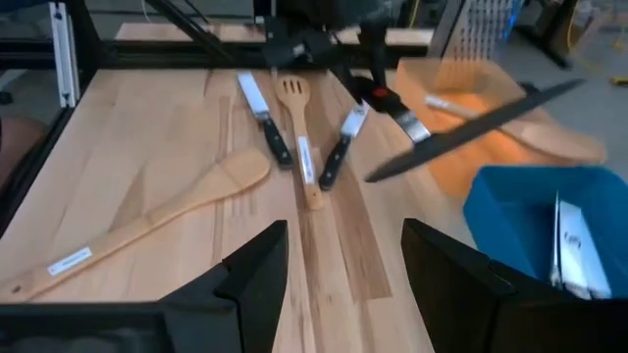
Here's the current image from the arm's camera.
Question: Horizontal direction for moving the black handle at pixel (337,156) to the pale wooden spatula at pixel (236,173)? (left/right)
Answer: left

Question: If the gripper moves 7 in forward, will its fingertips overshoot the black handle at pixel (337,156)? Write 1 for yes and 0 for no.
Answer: 0

